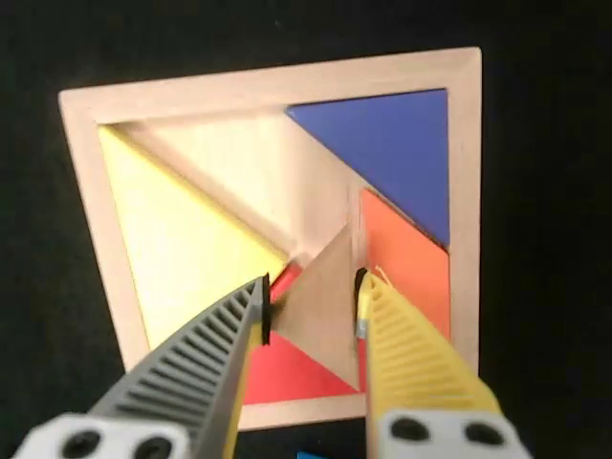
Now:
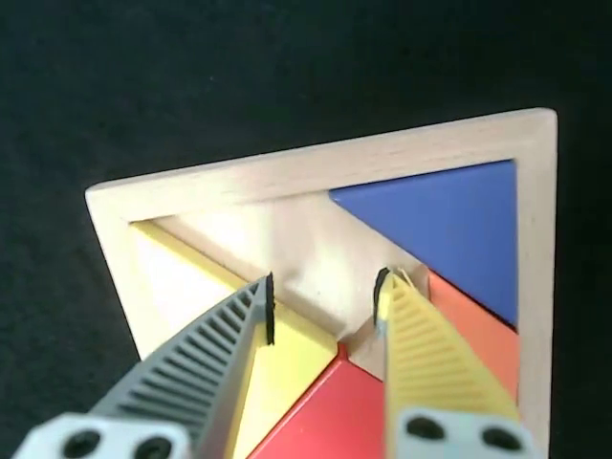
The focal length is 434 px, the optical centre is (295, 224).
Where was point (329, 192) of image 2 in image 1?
[286, 107]
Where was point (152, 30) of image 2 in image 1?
out of view
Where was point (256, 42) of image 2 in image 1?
out of view
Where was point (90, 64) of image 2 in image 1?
out of view
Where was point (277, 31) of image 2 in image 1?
out of view
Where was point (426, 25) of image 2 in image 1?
out of view
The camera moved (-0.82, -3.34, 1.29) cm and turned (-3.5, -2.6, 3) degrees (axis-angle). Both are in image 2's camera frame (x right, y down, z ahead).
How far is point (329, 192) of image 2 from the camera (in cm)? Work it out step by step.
Same point in image 1: (286, 107)
Lens distortion: small
Corrected for the turn = (286, 107) rotated by (3.5, 2.6, -3) degrees = (299, 78)
Shift in y = 78 - 192 = -114 px
Pixels from centre = 78 - 224 = -146 px
Depth = (focal length × move down - pixels from centre × move ahead) / shift = (434 × (-3.34) - (-146) × 1.29) / (-114) = (-1449.56 - (-188.34)) / (-114) = -1261.22 / (-114) = 11.1 cm
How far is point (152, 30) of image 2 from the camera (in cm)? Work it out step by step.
Same point in image 1: out of view, so can't triangulate
Estimated depth ≈ 10.7 cm
